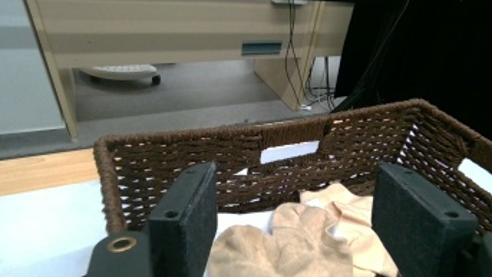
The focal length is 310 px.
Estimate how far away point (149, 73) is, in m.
1.79
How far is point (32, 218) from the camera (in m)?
0.34
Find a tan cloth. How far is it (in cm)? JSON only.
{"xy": [347, 207], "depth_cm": 35.9}
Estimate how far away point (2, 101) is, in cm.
119.5
